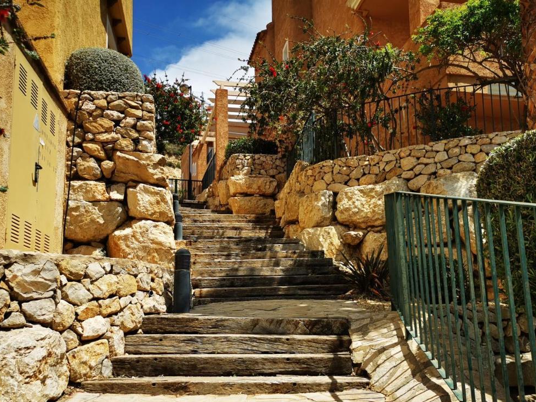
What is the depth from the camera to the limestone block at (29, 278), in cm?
308.2
